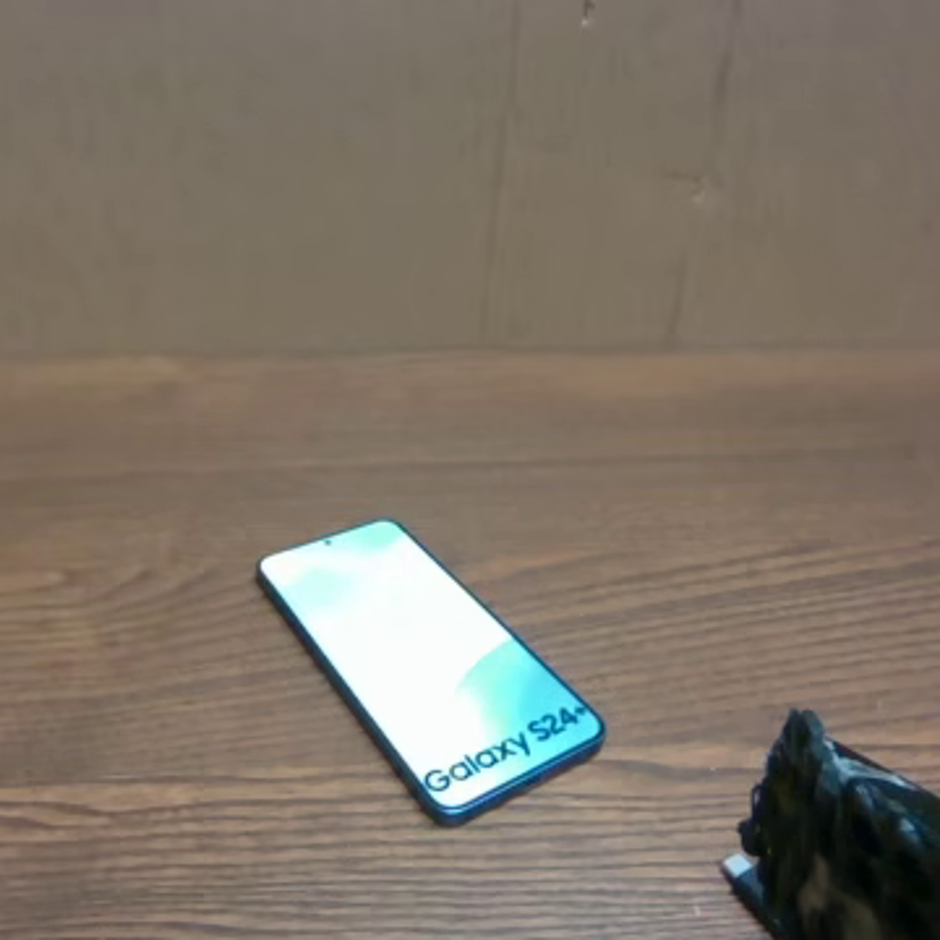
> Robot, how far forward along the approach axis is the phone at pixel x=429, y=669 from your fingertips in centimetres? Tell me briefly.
Looks like 19 cm.
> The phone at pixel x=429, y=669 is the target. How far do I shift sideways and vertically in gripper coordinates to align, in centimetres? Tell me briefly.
Move 2 cm to the right and 14 cm down.
